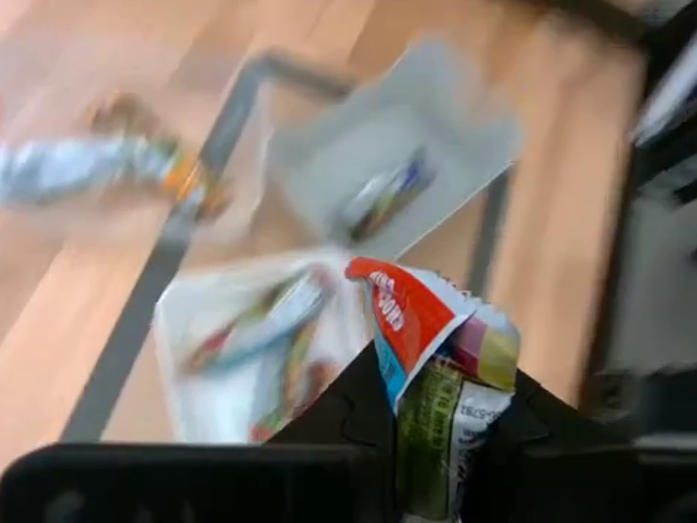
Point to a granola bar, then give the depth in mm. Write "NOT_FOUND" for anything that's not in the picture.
(437, 381), 70 mm
